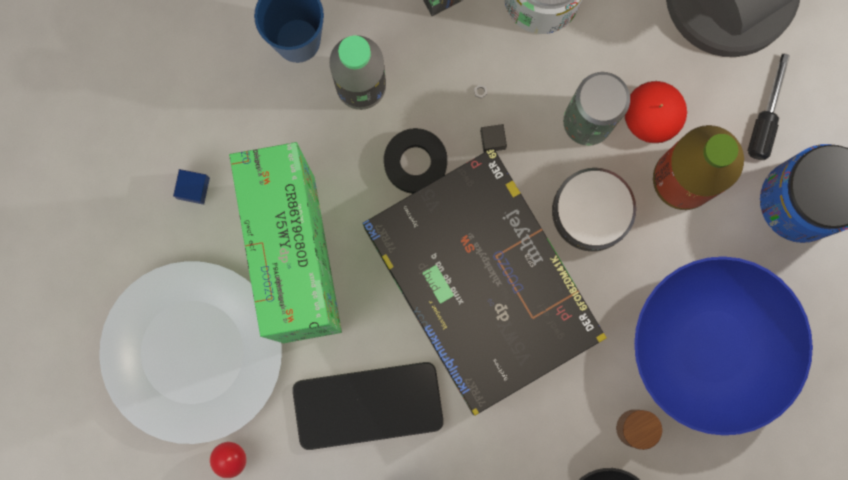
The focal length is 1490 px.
How far away does the can near (594, 209) sit from the point where this was shot? Round it.
The camera is separated from the can near (594, 209) by 5 ft.
Estimate depth: the block near (191, 186). Round it.
The block near (191, 186) lies at roughly 5 ft from the camera.
Which has the lower depth value, pixel (265, 239) or pixel (119, 454)?
Comparing how far pixel (265, 239) and pixel (119, 454) are from the camera, the nearer is pixel (265, 239).
How far from the camera would you say pixel (730, 382) is? Round it.
The image puts pixel (730, 382) at a depth of 5 ft.
Quick sanity check: the jar near (808, 194) more than 4 ft out from the camera?
Yes
What distance is pixel (805, 46) from the camera at? Round it.
The image puts pixel (805, 46) at a depth of 5 ft.
Tell me how far into the scene pixel (34, 212) sits, measured from the camera. Round it.
The estimated depth of pixel (34, 212) from the camera is 5 ft.
